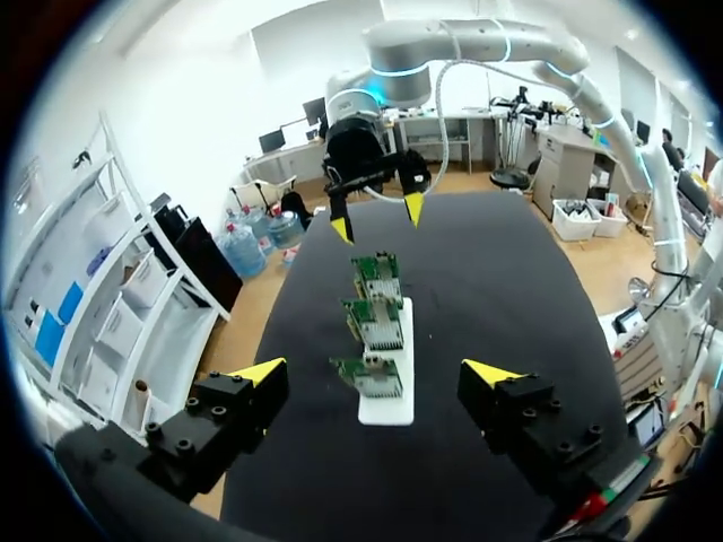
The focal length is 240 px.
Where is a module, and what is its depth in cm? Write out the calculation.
Location: (375, 271)
Endpoints: (355, 285), (397, 279)
Size in pixels = √((397 − 355)² + (285 − 279)²) = 42 px
True size ≈ 6.5 cm
Depth = focal length × true size / size in pixels = 240 × 6.5 / 42 = 37.1 cm
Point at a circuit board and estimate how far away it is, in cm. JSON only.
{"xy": [373, 373], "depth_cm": 23.0}
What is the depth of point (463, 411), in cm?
28.3
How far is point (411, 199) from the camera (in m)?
0.298
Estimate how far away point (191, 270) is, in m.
1.274
